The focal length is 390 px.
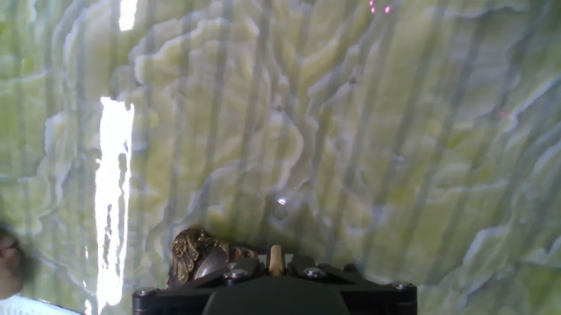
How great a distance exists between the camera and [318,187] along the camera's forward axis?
1.456 ft

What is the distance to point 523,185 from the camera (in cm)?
40.3

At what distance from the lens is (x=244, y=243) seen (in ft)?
1.601

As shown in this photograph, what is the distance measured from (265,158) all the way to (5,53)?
0.321m

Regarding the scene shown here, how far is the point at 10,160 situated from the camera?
50.4 centimetres

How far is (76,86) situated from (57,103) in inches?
1.42

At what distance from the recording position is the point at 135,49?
16.76 inches

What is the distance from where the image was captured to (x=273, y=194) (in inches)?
18.00

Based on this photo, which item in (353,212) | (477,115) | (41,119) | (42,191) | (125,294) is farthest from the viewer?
(125,294)

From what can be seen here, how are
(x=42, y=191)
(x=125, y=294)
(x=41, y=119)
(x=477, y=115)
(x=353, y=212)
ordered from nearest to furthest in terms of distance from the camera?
(x=477, y=115), (x=353, y=212), (x=41, y=119), (x=42, y=191), (x=125, y=294)

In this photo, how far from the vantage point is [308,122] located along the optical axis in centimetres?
42.0

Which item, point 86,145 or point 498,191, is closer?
point 498,191

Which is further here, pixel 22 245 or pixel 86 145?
pixel 22 245

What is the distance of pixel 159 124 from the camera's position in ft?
1.478

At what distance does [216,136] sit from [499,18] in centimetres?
30.0

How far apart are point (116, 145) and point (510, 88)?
0.425 m

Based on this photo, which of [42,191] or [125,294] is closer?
[42,191]

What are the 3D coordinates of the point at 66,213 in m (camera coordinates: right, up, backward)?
(-0.283, -0.078, -0.519)

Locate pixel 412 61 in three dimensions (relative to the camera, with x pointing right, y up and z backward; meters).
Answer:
(0.124, 0.089, -0.382)

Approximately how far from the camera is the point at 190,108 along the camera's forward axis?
1.435 ft

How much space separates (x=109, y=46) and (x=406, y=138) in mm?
331

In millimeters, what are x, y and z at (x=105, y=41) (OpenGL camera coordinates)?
(-191, 121, -428)

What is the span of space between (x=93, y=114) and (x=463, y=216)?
0.429 metres
